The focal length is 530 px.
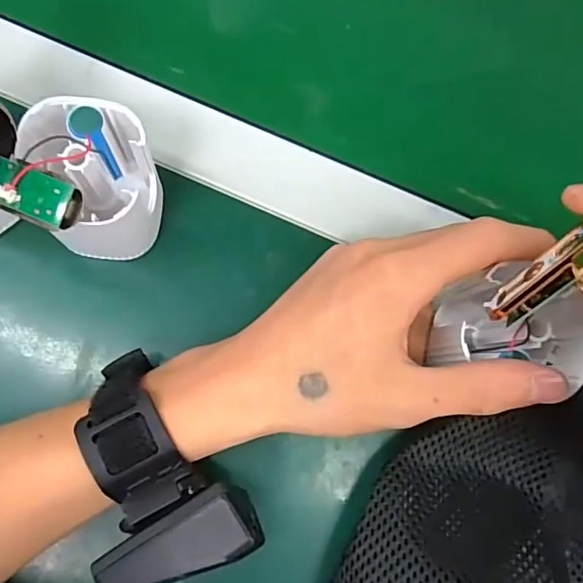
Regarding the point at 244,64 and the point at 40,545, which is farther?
the point at 244,64

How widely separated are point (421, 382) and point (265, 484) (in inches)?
4.16

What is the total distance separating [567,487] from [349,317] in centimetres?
15.2

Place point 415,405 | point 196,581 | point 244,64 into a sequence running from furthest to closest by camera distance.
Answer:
point 244,64 > point 196,581 > point 415,405

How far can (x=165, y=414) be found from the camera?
21.2 cm

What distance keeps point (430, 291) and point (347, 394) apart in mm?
52

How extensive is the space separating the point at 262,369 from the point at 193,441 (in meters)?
0.04

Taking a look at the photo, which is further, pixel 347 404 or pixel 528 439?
pixel 528 439

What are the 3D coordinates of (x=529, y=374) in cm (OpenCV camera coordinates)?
(8.8, 3.2, 20.7)

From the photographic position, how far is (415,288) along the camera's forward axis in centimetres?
21.1

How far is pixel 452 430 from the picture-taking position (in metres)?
0.27

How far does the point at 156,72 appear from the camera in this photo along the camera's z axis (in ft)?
0.98

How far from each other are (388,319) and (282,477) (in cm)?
11.1

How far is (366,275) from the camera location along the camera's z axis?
215mm

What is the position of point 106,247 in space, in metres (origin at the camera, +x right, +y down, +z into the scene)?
(-0.096, -0.022, 0.266)

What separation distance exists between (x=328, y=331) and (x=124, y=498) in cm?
11.3

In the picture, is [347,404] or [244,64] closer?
[347,404]

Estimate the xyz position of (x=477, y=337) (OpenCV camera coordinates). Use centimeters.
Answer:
(8.8, 2.3, 26.1)

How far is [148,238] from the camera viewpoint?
27.6 centimetres

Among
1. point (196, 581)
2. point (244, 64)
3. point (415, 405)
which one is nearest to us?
point (415, 405)

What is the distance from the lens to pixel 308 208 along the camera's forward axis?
0.971ft

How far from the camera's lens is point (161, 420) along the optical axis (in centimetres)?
21.1

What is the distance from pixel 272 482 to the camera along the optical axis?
265mm
